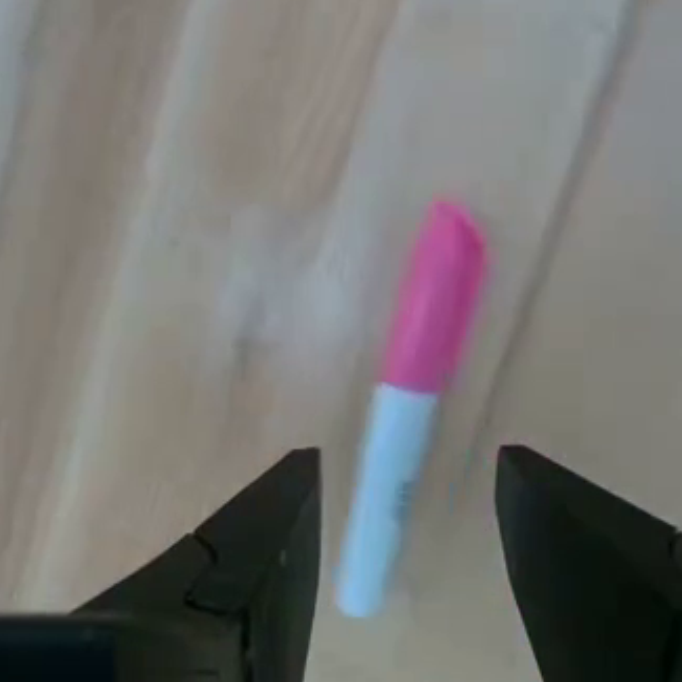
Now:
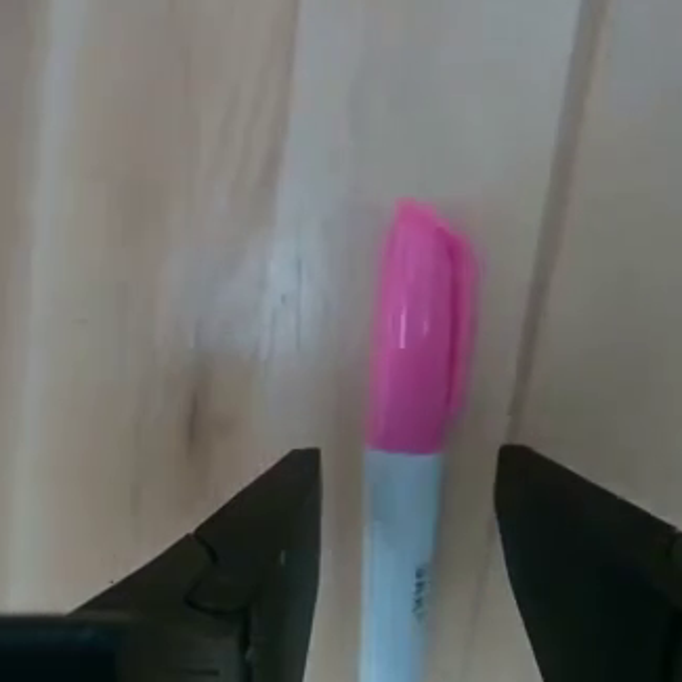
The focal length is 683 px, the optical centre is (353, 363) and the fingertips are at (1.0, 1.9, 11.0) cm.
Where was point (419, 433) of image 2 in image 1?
[422, 377]
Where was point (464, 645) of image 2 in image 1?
[434, 550]
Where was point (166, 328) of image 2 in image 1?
[232, 282]
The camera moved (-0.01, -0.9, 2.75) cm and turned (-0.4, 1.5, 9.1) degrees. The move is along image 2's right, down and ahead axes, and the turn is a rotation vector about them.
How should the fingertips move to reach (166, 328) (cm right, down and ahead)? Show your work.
In image 1: (232, 282)
Lens distortion: small
Corrected for the turn = (232, 282) rotated by (0.4, -1.5, -9.1) degrees = (202, 298)
Disparity in x = 202 - 166 = 36 px
Pixels from centre = 202 - 353 = -151 px
Depth = (focal length * move right - pixels from centre * move ahead) / disparity = (683 * (-0.01) - (-151) * 2.75) / 36 = (-6.83 - (-415.25)) / 36 = 408.42 / 36 = 11.3 cm
Right of the camera = (x - centre x) * depth / focal length = (166 - 353) * 11.3 / 683 = -3.1 cm
Down from the camera = (y - centre y) * depth / focal length = (328 - 363) * 11.3 / 683 = -0.6 cm
From the fingertips = (right, down, depth) - fingertips = (-3.1, -0.6, 11.3) - (1.0, 1.9, 11.0) = (-4.1, -2.5, 0.3) cm
Between the fingers? no
